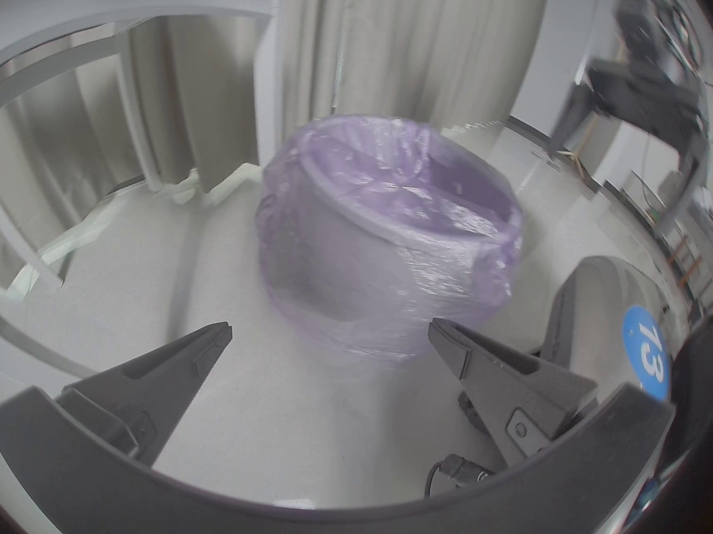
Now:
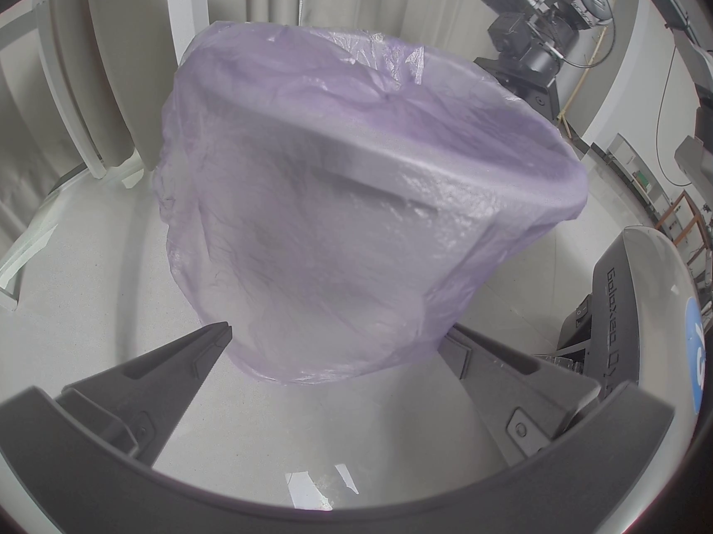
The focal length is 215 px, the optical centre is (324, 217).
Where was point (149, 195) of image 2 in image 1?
[202, 212]
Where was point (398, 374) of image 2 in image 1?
[395, 369]
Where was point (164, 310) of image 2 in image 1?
[215, 302]
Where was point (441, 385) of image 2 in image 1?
[430, 384]
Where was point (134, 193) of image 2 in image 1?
[189, 209]
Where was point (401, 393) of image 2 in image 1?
[396, 385]
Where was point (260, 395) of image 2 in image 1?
[286, 373]
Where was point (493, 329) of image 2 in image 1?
hidden
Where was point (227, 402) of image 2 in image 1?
[258, 376]
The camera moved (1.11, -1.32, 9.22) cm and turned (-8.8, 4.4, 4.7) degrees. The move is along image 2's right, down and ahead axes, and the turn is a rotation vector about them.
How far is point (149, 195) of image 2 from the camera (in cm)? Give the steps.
Match in image 1: (202, 212)
Lens distortion: too large to triangulate
Depth by eye ≈ 32.1 cm
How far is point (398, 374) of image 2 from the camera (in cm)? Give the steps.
Match in image 1: (395, 369)
Lens distortion: too large to triangulate
Depth by eye ≈ 20.7 cm
